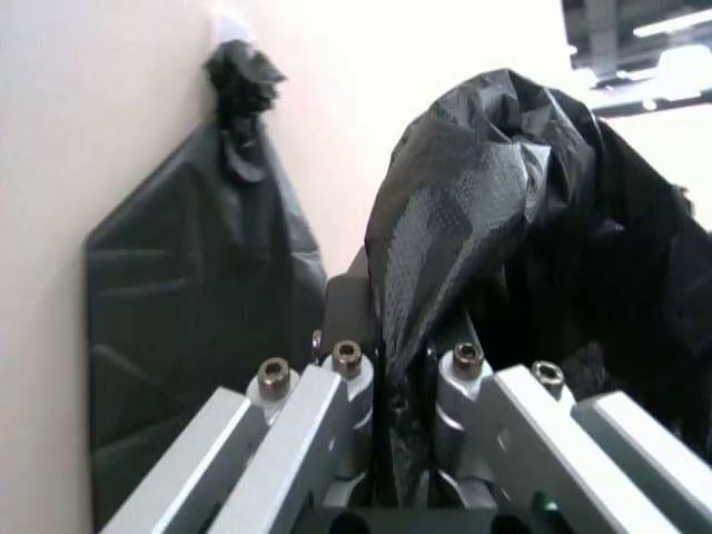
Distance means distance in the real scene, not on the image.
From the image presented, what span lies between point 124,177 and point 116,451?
18.1 centimetres

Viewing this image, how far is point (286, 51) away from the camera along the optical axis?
1.615 ft

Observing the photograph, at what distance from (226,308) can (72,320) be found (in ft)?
0.448

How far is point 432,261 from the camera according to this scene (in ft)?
0.329

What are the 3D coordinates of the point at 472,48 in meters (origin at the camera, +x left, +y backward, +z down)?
(-0.366, -1.115, -0.516)

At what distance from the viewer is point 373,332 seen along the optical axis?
0.100 m

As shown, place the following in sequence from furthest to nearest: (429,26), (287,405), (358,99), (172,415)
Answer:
(429,26)
(358,99)
(172,415)
(287,405)

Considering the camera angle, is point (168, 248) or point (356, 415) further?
point (168, 248)

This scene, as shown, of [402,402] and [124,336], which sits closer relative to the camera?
[402,402]

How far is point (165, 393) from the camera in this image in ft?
1.116

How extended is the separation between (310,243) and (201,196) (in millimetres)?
173

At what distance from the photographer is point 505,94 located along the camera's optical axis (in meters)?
0.138

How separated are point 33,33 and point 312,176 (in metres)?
0.322

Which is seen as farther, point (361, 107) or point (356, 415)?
point (361, 107)

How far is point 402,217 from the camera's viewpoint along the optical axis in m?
0.108

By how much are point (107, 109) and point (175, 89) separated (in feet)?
0.226

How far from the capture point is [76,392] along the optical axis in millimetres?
301

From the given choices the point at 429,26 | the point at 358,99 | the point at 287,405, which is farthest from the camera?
the point at 429,26

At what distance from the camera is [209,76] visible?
38.7 centimetres

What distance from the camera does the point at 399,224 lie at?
108 mm

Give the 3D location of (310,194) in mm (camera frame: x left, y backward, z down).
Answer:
(64, -536, -85)

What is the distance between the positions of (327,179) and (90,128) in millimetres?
320

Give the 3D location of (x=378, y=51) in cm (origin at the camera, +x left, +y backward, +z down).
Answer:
(-4.7, -68.8, -31.3)
